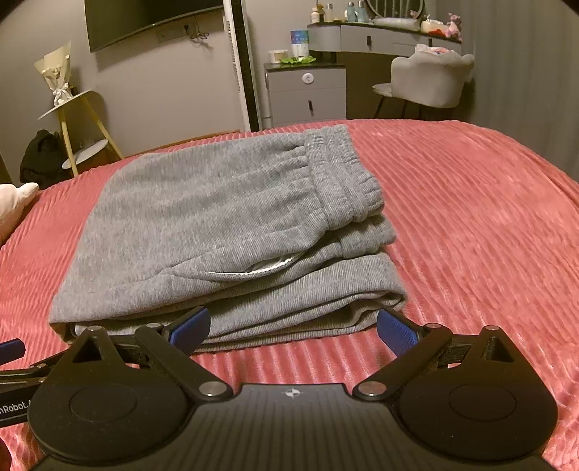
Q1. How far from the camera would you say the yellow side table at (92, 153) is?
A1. Roughly 1.40 meters.

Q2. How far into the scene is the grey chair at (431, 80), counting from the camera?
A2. About 1.00 meters.

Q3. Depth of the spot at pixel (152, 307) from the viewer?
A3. About 0.17 meters from the camera.

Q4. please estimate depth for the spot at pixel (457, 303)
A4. 0.21 meters, roughly.

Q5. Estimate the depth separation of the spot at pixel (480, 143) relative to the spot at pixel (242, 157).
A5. I'd say 0.16 meters.

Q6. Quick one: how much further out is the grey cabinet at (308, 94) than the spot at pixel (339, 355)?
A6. It's 1.06 meters farther away.

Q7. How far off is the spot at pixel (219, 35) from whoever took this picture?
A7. It's roughly 1.29 meters from the lens.

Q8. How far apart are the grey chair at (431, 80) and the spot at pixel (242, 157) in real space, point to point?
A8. Straight line: 1.24 meters.

